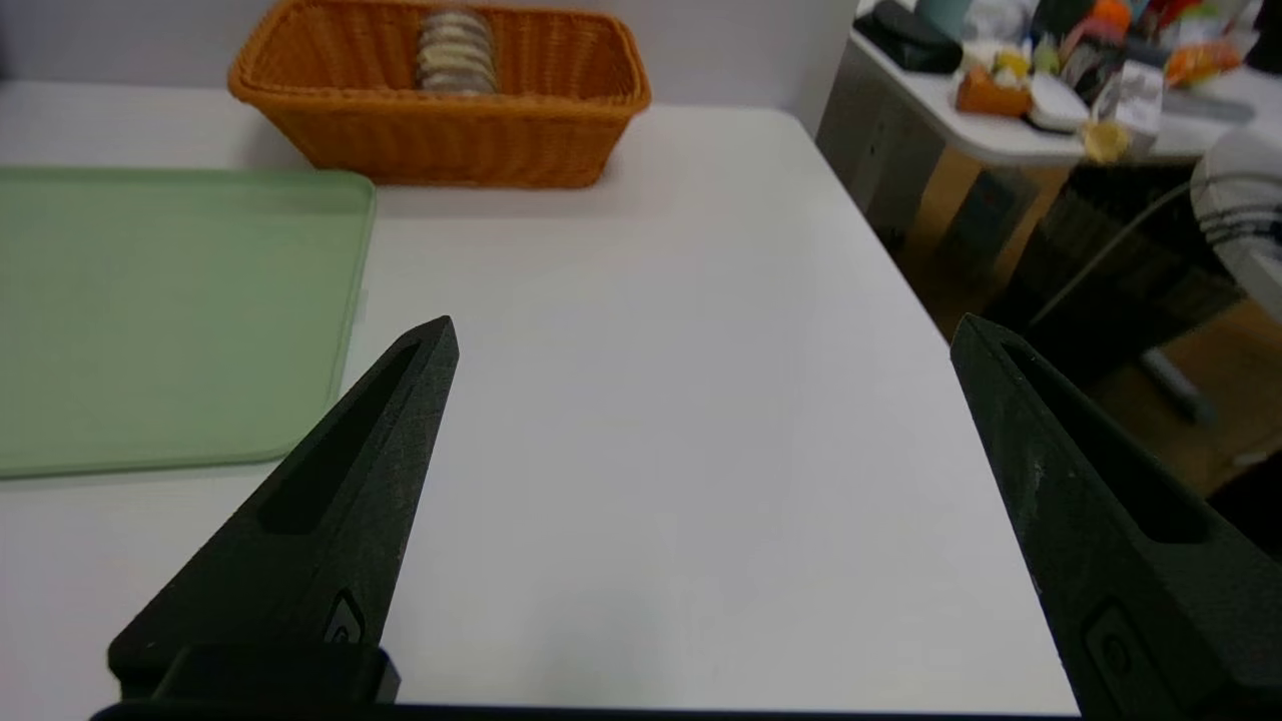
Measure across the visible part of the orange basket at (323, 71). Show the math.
Physical size ≈ 28.1 cm
Edge pixels: (228, 84), (649, 102)
Apparent size = √((649 - 228)² + (102 - 84)²) = 421 px
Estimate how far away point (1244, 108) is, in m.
0.86
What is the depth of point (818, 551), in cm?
32.9
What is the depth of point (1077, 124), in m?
0.74
